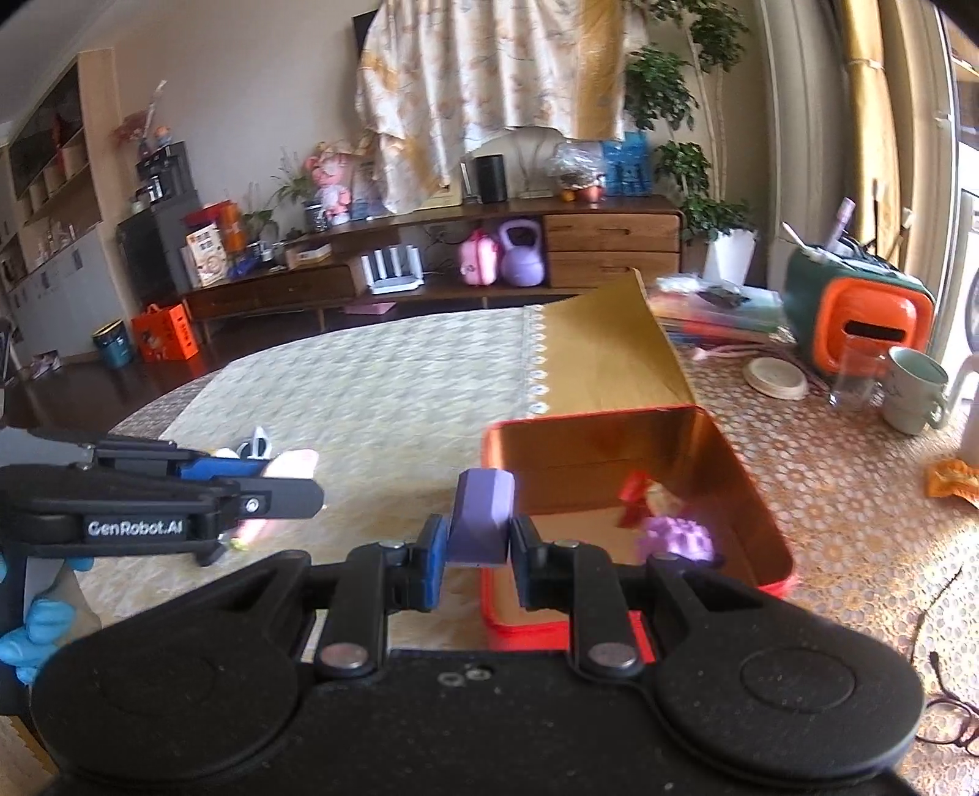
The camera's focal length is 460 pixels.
If the round lid seen at column 773, row 377 slid into the lilac kettlebell seen at column 521, row 266, which way would the lilac kettlebell seen at column 521, row 266 get knocked from the camera's view, right or left?
Left.

In a camera frame with z pointing forward, is the z-offset from the round lid seen at column 773, row 377 to the lilac kettlebell seen at column 521, row 266 negative or positive?
Positive.

From the camera's view, to catch the round lid seen at column 773, row 377 before it topples sideways into the lilac kettlebell seen at column 521, row 266, put the support on its right or left side?
Left.

If I push the red box seen at column 161, row 332 from its right side, will it move toward the centre or away from the centre of the photo?
Away from the centre.

